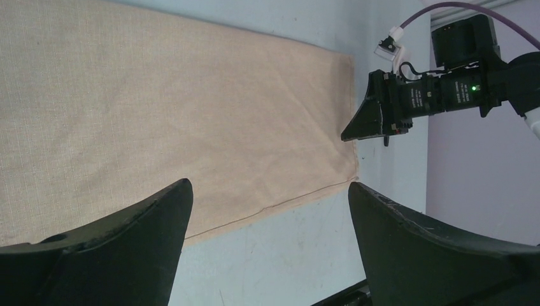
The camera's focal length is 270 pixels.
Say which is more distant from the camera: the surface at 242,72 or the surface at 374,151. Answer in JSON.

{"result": "surface at 374,151"}

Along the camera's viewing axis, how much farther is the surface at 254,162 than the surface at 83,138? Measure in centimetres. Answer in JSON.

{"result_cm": 12.6}

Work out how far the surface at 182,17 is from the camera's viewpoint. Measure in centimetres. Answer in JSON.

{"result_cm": 29.8}

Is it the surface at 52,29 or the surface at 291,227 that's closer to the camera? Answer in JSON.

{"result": "surface at 52,29"}

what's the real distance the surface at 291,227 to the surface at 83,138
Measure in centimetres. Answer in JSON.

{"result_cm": 29.4}

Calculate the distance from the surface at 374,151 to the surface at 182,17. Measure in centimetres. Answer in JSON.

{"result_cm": 45.5}

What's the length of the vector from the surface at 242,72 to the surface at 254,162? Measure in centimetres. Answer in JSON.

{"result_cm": 11.7}

